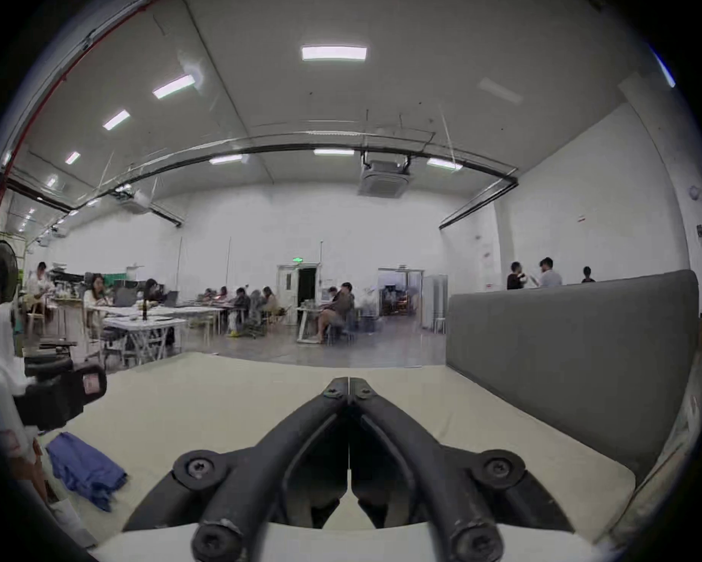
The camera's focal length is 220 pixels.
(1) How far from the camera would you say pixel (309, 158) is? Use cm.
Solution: 614.2cm
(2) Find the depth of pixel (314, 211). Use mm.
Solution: 7486mm
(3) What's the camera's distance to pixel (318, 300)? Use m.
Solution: 7.115m
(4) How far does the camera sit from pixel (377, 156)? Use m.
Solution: 5.816m
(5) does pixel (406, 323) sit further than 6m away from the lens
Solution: Yep
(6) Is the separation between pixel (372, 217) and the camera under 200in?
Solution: Nope
